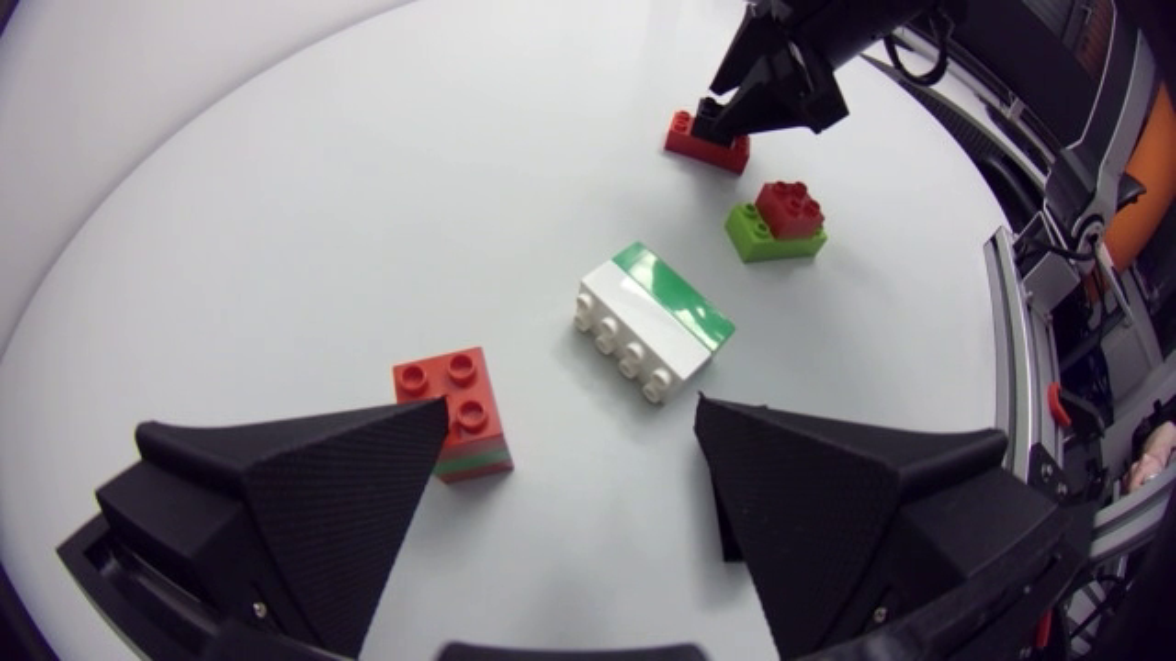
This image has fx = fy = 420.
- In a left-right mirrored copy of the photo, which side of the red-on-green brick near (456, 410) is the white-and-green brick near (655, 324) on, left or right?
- left
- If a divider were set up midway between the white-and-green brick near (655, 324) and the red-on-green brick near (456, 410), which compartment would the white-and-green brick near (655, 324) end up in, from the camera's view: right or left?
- right
